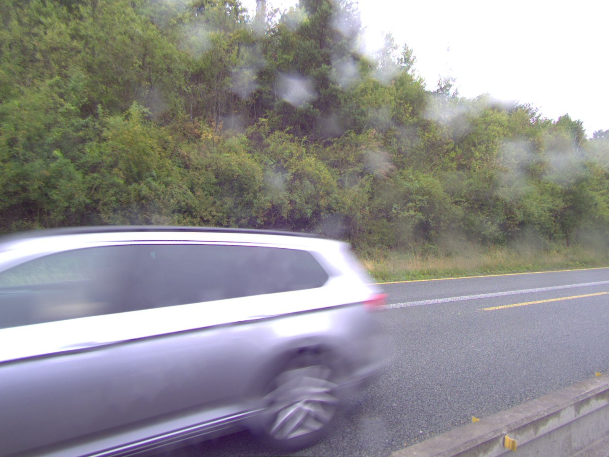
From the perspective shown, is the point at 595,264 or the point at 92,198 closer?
the point at 92,198

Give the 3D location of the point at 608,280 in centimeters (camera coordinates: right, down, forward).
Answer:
(974, 162, 1241)

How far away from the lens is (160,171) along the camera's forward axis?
11704 millimetres

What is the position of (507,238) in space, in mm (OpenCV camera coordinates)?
(11825, 588, 22416)

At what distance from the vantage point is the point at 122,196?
10593mm

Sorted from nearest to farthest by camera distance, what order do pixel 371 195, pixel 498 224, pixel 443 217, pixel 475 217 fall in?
pixel 371 195
pixel 443 217
pixel 475 217
pixel 498 224

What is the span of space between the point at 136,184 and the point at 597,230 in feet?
108

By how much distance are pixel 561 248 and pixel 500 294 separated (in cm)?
1733

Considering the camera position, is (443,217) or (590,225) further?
(590,225)

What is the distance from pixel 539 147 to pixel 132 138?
30.1m

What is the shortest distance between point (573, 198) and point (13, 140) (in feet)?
103

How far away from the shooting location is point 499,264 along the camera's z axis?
16.4 meters

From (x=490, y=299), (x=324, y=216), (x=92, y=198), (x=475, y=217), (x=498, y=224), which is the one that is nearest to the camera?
(x=490, y=299)

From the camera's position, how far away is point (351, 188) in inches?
597

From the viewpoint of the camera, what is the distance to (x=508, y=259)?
17305 millimetres

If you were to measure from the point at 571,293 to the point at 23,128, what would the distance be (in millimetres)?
14505

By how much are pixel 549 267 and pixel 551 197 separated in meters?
12.4

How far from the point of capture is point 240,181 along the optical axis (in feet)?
45.1

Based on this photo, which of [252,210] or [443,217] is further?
[443,217]

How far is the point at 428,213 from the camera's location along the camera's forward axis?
1886 cm

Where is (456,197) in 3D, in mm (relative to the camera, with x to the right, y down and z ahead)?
(8612, -1668, 21663)

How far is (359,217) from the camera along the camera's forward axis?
14.9 metres

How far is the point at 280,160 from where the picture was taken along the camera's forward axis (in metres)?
15.4
